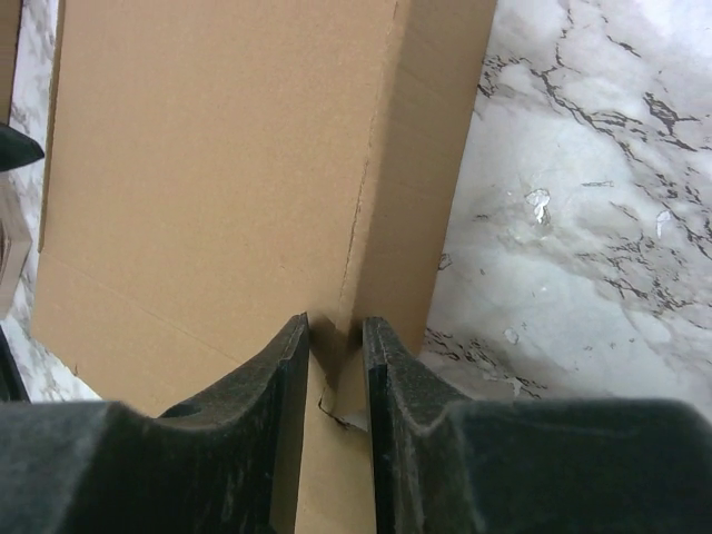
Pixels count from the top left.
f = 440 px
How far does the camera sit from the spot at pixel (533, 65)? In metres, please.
approx. 0.167 metres
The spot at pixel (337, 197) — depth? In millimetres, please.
approx. 146 millimetres
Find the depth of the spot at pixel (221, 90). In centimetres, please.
approx. 18.3 centimetres
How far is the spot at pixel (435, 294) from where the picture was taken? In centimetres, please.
approx. 19.1 centimetres
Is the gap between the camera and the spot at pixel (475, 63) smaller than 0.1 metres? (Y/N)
N
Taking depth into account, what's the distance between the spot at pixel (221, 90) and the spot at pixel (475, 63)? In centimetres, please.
approx. 10.4 centimetres
